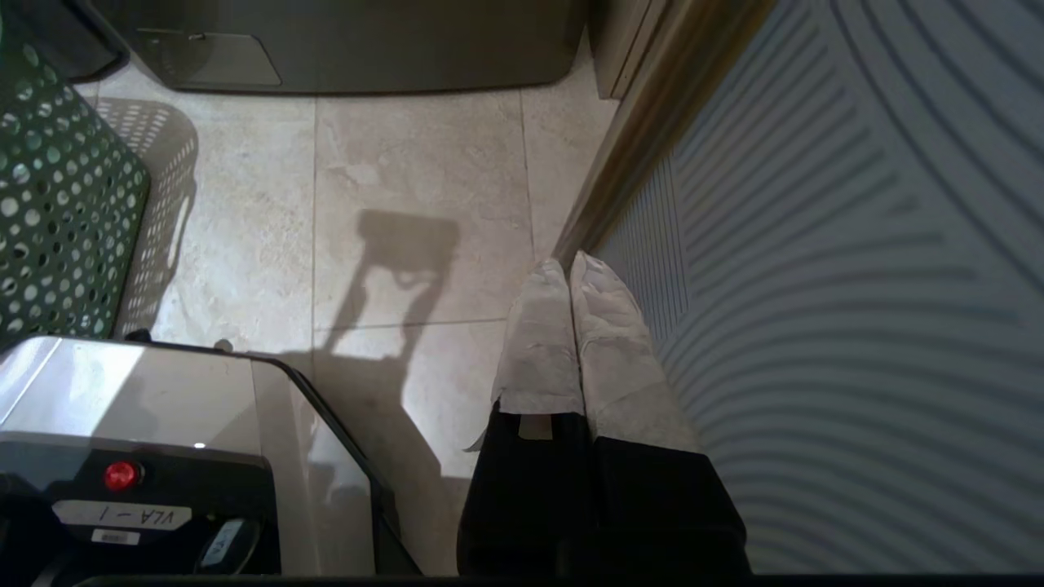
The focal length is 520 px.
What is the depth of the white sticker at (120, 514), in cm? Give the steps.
Physical size ≈ 12.3 cm
Opposite edges: (52, 511), (189, 519)
Size in the image = sqrt((189 - 52)^2 + (519 - 511)^2) = 137 px
Depth = focal length * physical size / size in the image = 520 * 12.3 / 137 = 46.7 cm
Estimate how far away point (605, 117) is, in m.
0.91
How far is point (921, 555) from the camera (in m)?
0.19
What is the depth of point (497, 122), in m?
0.89
